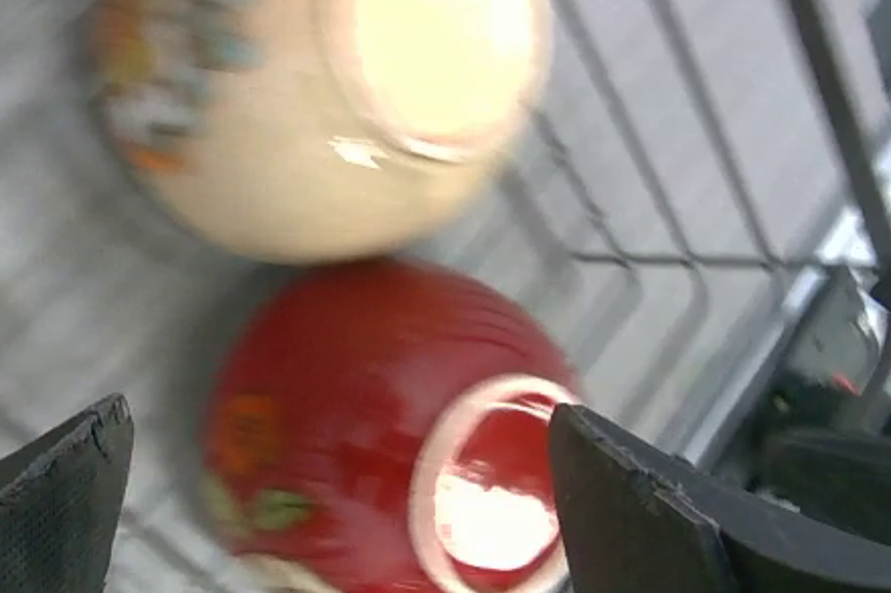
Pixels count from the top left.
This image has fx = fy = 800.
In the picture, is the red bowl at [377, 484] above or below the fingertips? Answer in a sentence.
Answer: The red bowl at [377, 484] appears below the fingertips in the picture.
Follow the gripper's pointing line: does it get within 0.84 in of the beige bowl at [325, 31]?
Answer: No
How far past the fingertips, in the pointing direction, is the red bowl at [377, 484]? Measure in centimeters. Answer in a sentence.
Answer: Along the tool axis, the red bowl at [377, 484] sits beyond the tool tip by 0.9 cm.
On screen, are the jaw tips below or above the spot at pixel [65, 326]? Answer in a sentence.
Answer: The jaw tips appear below the spot at pixel [65, 326] in the picture.
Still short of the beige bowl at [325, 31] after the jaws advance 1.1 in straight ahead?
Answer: Yes
